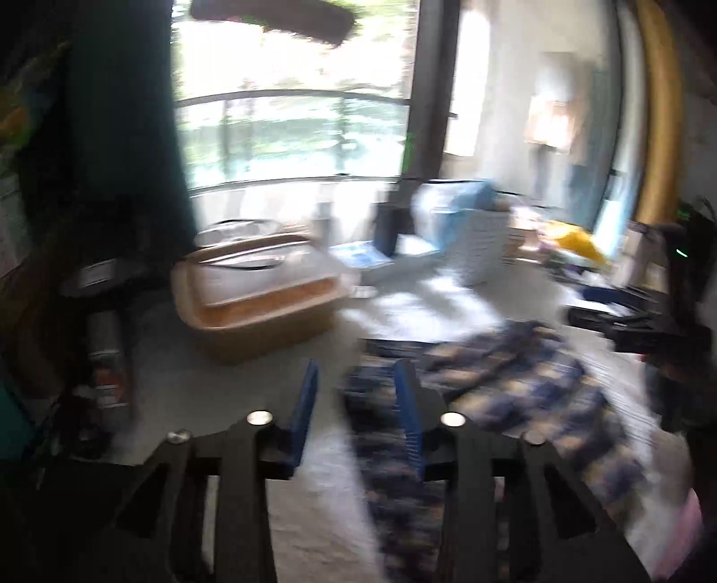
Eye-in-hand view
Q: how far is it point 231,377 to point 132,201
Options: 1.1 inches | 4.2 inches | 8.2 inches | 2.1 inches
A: 8.2 inches
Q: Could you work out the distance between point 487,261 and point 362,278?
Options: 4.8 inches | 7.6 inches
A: 7.6 inches
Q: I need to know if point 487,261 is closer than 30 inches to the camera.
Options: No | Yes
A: Yes
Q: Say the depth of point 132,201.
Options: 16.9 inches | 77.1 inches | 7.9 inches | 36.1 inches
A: 7.9 inches
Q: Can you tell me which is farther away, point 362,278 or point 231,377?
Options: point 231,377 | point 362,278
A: point 362,278
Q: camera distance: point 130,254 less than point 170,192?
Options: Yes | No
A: Yes
